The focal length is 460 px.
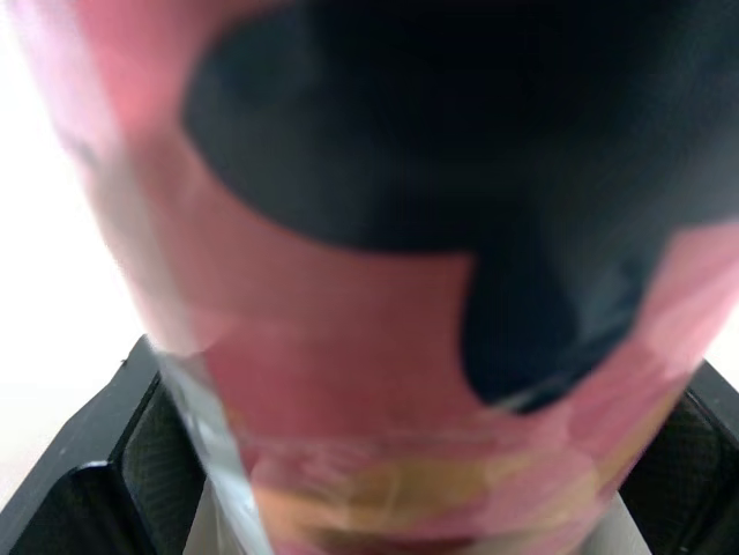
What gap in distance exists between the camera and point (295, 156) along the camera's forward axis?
0.051 m

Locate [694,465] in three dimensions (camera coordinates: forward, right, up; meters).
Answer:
(0.061, 0.044, -0.026)

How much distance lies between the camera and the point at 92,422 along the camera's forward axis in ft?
0.201

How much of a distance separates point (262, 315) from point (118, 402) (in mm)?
29

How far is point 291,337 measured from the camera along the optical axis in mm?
54

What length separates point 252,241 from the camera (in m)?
0.051

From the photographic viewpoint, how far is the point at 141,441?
6.1 cm

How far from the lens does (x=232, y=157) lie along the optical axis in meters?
0.052

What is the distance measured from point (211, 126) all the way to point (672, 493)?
0.078 metres

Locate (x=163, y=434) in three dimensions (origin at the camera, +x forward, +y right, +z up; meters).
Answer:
(0.066, -0.030, -0.023)

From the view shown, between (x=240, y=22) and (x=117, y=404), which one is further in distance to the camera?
(x=117, y=404)

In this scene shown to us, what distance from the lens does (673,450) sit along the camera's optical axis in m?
0.065

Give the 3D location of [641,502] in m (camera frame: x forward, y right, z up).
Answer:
(0.069, 0.042, -0.035)

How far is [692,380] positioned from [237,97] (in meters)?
0.072

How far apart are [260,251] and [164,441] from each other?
35 millimetres

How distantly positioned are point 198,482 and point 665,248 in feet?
0.255

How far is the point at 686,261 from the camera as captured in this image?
6.5cm

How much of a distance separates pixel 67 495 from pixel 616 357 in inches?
2.89

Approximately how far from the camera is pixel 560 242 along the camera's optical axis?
0.053m
